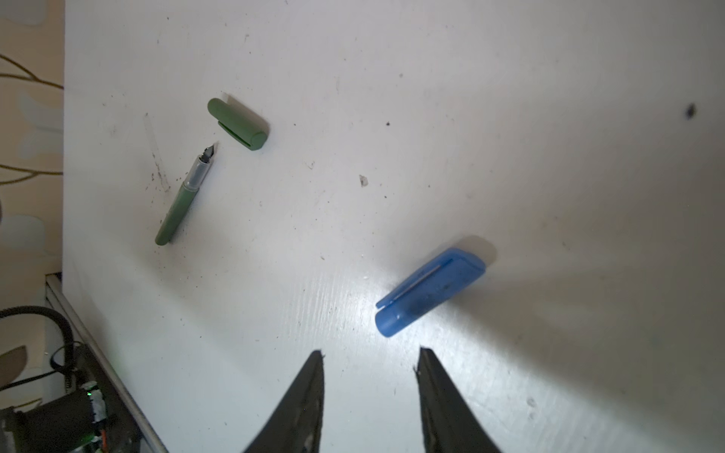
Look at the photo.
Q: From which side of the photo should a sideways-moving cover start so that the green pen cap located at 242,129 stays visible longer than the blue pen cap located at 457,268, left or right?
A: right
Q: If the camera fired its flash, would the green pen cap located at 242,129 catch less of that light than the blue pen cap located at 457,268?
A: yes
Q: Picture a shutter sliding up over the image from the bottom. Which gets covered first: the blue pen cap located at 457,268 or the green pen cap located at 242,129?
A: the blue pen cap
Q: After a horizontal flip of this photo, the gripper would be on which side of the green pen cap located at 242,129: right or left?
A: left
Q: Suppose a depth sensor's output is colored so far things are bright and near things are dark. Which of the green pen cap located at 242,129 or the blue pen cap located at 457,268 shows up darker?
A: the blue pen cap
